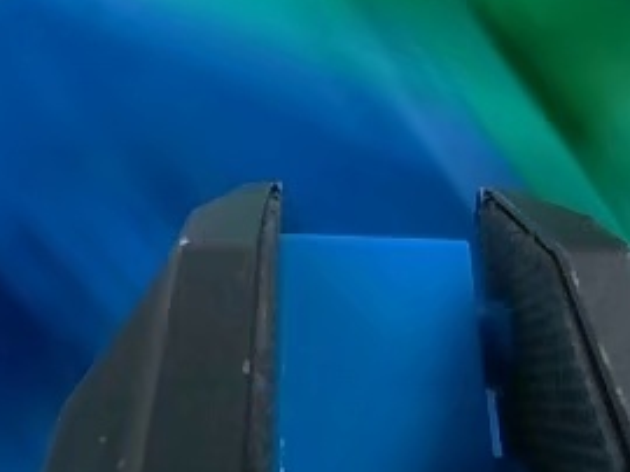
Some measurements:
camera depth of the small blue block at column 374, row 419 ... 82 mm.
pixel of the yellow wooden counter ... No yellow wooden counter visible.
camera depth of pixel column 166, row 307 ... 70 mm.
